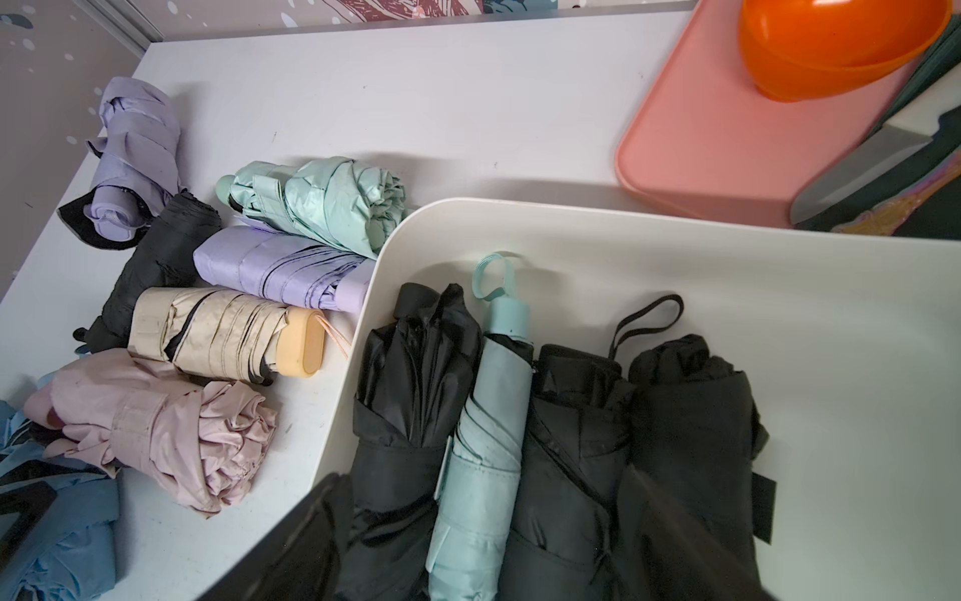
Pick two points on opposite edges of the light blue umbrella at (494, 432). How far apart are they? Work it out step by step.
Physical size ≈ 3.6 cm
Edge pixels: (457, 426), (522, 437)
Size in the image = √((522 − 457)² + (437 − 426)²) = 66 px
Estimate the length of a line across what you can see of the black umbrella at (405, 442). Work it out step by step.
Physical size ≈ 5.1 cm
Edge pixels: (355, 432), (444, 451)
Size in the image = √((444 − 355)² + (451 − 432)²) = 91 px
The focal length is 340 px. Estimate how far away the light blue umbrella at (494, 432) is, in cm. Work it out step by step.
Depth = focal length × physical size / size in the image = 340 × 3.6 / 66 = 18.5 cm
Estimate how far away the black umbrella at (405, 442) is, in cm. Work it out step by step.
Depth = focal length × physical size / size in the image = 340 × 5.1 / 91 = 19.1 cm
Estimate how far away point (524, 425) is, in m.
0.193
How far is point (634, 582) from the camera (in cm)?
8.5
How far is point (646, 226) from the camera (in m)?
0.191
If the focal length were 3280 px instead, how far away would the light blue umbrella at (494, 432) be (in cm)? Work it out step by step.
Depth = focal length × physical size / size in the image = 3280 × 3.6 / 66 = 178.9 cm
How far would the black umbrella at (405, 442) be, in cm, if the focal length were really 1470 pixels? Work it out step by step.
Depth = focal length × physical size / size in the image = 1470 × 5.1 / 91 = 82.4 cm
